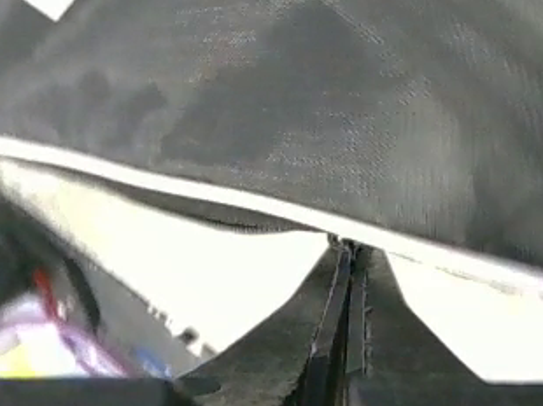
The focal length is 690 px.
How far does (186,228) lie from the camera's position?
0.285 metres

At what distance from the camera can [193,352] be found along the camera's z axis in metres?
0.359

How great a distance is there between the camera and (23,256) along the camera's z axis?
1.659 feet

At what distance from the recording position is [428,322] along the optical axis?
0.182 m

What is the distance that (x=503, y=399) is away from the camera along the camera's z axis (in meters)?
0.032

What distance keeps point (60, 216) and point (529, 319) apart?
34.0 centimetres

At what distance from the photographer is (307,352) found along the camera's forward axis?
0.285ft

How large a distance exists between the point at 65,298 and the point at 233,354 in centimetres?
43.0

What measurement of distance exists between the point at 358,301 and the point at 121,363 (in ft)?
1.351

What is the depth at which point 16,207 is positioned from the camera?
1.644 feet

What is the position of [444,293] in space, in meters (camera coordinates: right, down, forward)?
(0.043, 0.023, 0.170)

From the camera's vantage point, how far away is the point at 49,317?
0.535 meters

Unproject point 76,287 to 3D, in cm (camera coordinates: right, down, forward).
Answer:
(-12.1, 5.3, 46.1)

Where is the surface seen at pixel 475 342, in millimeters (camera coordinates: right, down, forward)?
(52, 35, 171)

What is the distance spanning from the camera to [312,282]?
117 millimetres

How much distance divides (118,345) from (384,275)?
0.387 meters
